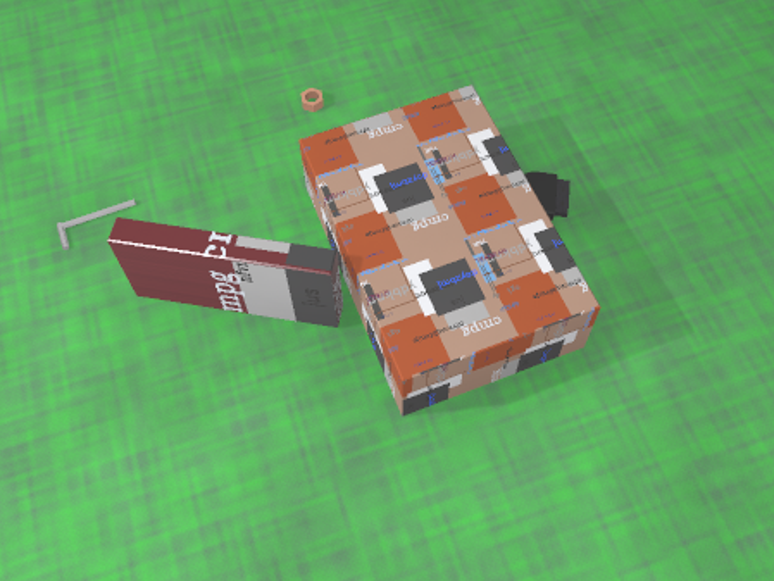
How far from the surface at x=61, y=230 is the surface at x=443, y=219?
roughly 221 mm
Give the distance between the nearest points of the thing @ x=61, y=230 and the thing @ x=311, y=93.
roughly 117 mm
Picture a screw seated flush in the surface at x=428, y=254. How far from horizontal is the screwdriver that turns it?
roughly 90°
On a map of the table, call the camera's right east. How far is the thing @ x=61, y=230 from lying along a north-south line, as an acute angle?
roughly 69°
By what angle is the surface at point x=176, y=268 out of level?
roughly 90°
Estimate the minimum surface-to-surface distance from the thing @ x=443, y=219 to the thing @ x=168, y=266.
roughly 6 mm
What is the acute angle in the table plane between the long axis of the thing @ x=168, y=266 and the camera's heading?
roughly 79°
